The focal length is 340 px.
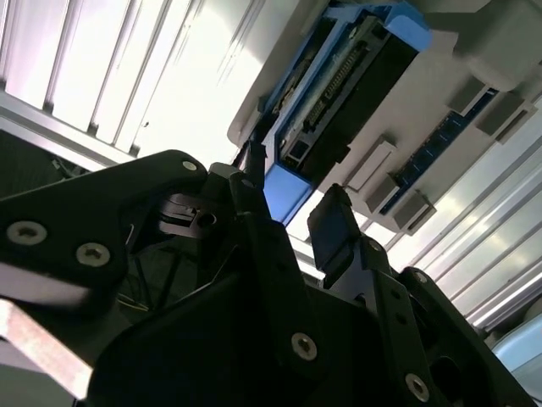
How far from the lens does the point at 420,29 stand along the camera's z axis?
11.4 centimetres

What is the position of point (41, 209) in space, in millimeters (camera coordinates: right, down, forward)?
(-46, 1, 68)

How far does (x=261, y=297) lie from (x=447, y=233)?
350 millimetres

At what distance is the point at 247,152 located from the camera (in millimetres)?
147

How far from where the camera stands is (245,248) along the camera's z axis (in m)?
0.086

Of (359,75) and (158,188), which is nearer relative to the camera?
(158,188)

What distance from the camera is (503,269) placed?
1.267 feet

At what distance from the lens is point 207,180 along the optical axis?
0.363 ft

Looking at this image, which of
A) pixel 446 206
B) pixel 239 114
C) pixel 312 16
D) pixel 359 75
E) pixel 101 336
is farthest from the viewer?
pixel 446 206

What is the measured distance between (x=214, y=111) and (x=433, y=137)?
19.3cm

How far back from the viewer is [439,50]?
0.262 metres

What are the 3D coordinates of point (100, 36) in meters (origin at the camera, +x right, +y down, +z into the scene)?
(-0.136, -0.133, 0.267)

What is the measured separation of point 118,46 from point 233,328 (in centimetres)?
27.7

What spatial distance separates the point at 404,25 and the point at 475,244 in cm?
33.1

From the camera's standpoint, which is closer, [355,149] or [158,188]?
[158,188]

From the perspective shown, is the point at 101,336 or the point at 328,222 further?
the point at 328,222

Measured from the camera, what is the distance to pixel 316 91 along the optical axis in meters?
0.149

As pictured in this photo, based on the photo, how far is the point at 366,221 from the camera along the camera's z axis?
35.3 centimetres

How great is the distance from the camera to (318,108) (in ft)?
0.459

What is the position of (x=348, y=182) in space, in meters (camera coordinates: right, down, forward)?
(0.073, -0.018, 0.312)

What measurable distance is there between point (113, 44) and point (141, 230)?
9.38 inches

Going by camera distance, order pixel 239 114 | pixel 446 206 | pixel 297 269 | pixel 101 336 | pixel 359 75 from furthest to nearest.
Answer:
pixel 446 206
pixel 239 114
pixel 359 75
pixel 297 269
pixel 101 336

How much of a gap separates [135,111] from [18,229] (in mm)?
261
